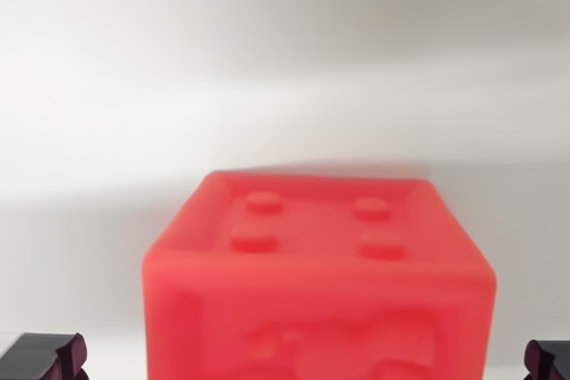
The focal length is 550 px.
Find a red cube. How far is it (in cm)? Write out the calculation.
Pixel: (319, 307)
Edge pixels: (147, 319), (490, 319)
Apparent size = 490 - 147 = 343 px
Real size ≈ 5.3 cm
Depth = focal length · real size / apparent size = 550 · 5.3 / 343 = 8.5 cm
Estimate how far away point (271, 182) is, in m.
0.13
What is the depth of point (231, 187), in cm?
12.5
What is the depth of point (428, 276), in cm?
8.6
